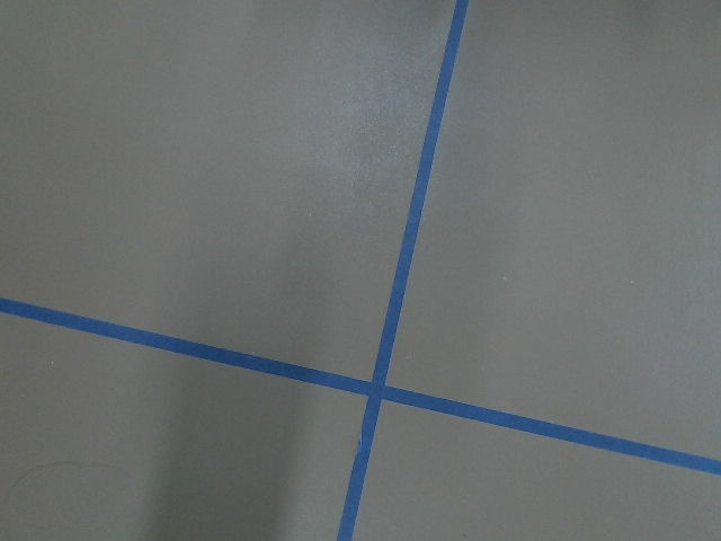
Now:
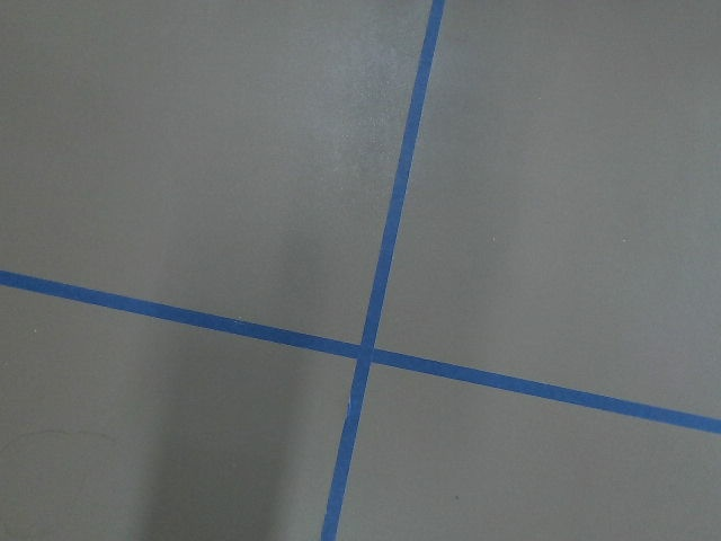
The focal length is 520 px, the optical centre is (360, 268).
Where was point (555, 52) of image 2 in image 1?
[565, 95]
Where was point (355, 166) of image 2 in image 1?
[369, 203]
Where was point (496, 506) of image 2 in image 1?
out of view
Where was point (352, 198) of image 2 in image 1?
[365, 236]
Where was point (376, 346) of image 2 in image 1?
[387, 383]
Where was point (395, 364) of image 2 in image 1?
[405, 401]
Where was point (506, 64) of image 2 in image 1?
[517, 106]
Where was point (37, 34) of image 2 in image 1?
[57, 65]
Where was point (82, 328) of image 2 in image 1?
[96, 361]
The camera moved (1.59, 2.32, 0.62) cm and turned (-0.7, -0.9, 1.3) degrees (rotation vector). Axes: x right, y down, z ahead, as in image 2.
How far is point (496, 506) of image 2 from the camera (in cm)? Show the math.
Same point in image 1: out of view, so can't triangulate
Depth by eye ≈ 37.0 cm
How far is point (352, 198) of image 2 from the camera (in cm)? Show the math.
Same point in image 1: (365, 236)
Lens distortion: small
With the camera's turn undone = (365, 236) rotated by (0.7, 0.9, -1.3) degrees = (372, 229)
Parallax in y = 229 - 198 = 31 px
Pixels from centre = 229 - 268 = -39 px
Depth = (focal length * move down - pixels from centre * move ahead) / parallax = (520 * 2.32 - (-39) * 0.62) / 31 = (1206.4 - (-24.18)) / 31 = 1230.58 / 31 = 39.7 cm
